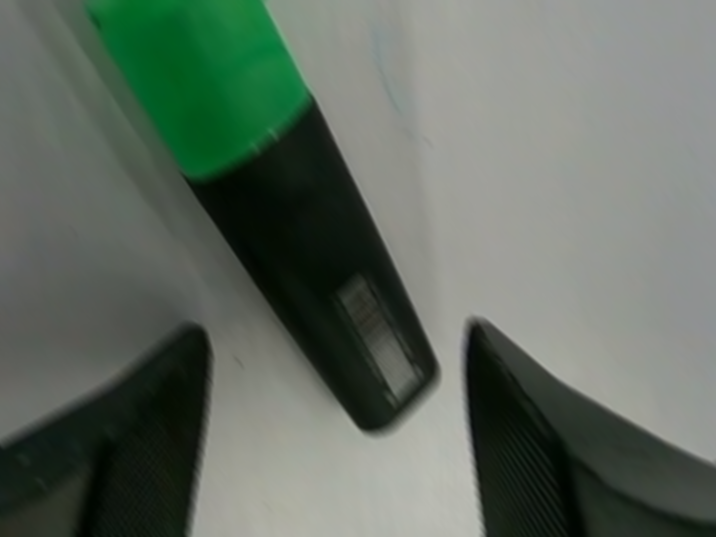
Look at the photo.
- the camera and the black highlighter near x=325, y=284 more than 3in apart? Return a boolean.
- true
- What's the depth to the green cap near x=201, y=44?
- 4.7in
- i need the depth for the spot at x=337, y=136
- 6.0in
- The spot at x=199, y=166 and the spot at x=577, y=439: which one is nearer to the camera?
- the spot at x=577, y=439
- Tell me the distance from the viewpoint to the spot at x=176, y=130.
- 4.9in
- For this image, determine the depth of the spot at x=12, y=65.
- 4.7in
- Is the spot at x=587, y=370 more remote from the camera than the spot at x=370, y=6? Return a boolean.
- true
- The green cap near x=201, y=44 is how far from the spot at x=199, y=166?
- 0.8in
